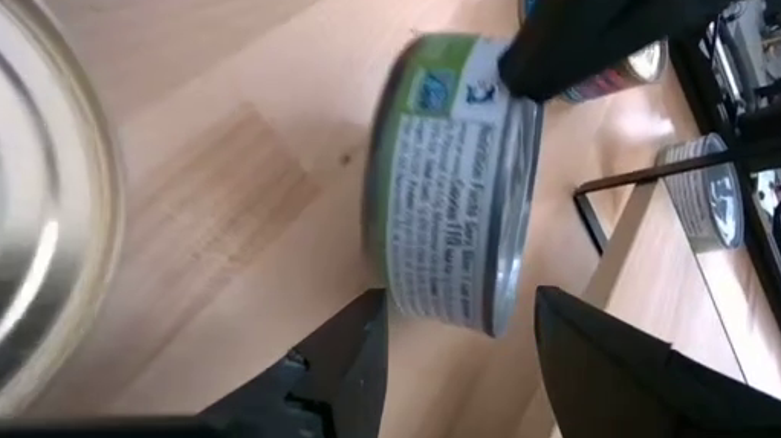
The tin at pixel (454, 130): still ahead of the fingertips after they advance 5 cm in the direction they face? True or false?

false

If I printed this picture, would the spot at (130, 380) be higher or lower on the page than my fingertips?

lower

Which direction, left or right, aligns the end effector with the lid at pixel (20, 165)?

left

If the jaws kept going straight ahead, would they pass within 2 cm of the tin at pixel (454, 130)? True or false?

false

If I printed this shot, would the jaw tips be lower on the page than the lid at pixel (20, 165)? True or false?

true

